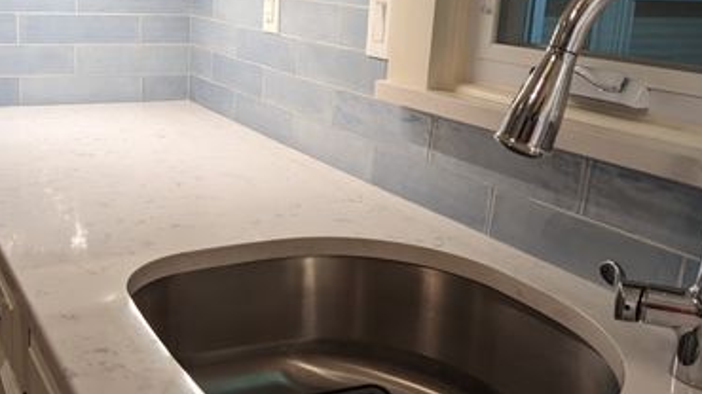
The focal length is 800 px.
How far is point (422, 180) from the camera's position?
4.26 feet

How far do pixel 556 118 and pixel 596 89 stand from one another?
0.38 m

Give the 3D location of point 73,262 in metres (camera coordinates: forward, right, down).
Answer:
(0.96, -0.34, 0.08)

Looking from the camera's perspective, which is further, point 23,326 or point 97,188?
point 97,188

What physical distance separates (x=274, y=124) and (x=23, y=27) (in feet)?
2.24

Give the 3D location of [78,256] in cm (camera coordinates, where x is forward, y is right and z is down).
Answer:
(98, -34, 8)

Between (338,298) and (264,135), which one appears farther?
(264,135)

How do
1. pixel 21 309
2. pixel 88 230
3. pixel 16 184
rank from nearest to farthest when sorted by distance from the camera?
1. pixel 21 309
2. pixel 88 230
3. pixel 16 184

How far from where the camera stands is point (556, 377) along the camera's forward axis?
97 centimetres

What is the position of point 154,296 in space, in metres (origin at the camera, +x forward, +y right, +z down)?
(0.99, -0.25, 0.13)

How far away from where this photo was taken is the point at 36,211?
115 cm

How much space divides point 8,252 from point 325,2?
0.79 m

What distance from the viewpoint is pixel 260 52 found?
1756 mm

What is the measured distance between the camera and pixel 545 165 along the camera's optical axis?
108cm

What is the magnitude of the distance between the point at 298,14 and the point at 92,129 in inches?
20.7

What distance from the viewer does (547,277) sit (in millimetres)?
1028

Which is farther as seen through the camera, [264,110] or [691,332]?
[264,110]

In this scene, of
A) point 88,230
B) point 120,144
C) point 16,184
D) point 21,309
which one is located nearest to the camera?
point 21,309

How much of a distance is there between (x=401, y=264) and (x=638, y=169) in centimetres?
36

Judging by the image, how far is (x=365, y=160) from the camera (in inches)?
56.4

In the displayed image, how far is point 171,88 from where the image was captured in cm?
210

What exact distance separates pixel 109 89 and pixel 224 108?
13.0 inches

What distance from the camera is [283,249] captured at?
1.10 meters
